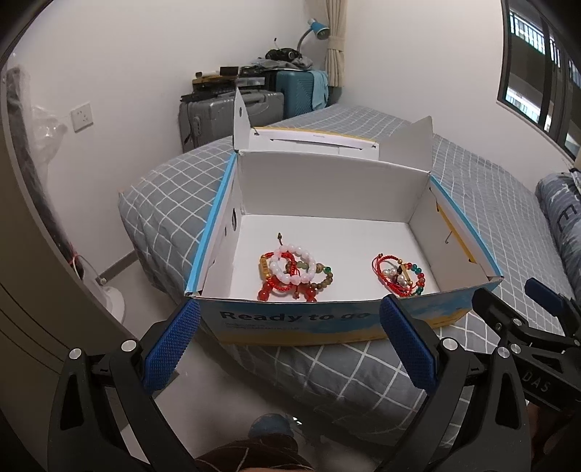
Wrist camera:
- Report the point-to-point distance between the open cardboard box at (291,320) and the spot at pixel (466,139). In centimetres, please.
- About 138.8 centimeters.
- ok so the open cardboard box at (291,320) and the spot at pixel (117,314), which one is further away from the camera in this shot
- The spot at pixel (117,314).
- In terms of depth, which comes first from the camera: the spot at pixel (398,406) or the spot at pixel (185,218)?
- The spot at pixel (398,406).
- Am I right that the spot at pixel (326,57) is closer to the camera than the spot at pixel (103,244), or not? Yes or no?
- No.
- Tell me the distance between the camera and the spot at pixel (328,322). In centimetres, please.
- About 18.0 centimeters.
- Could you tell me how far apart the spot at pixel (185,218) and the spot at pixel (328,322) really are, in centimetres?
- About 30.9 centimeters.
